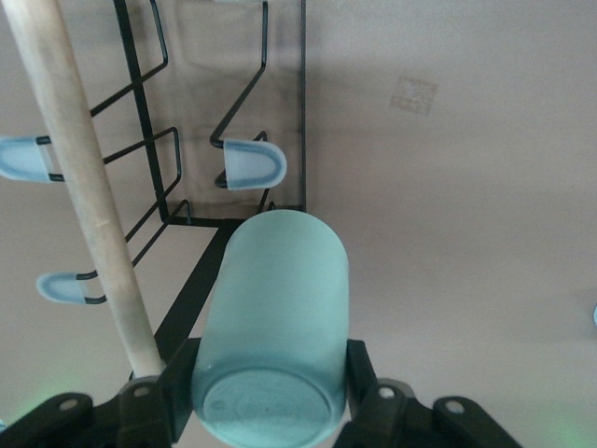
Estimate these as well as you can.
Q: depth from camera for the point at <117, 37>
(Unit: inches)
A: roughly 10.4 inches
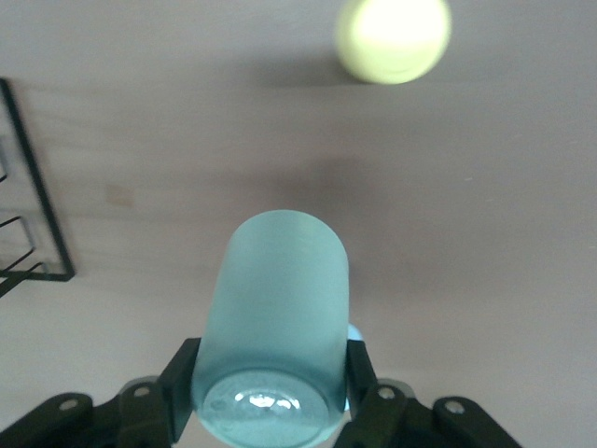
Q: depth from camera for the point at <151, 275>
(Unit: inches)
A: roughly 16.9 inches
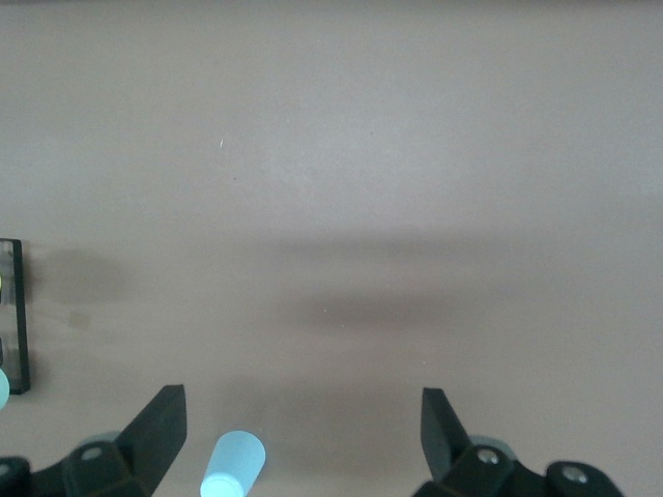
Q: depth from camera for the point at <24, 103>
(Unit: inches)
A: roughly 20.8 inches
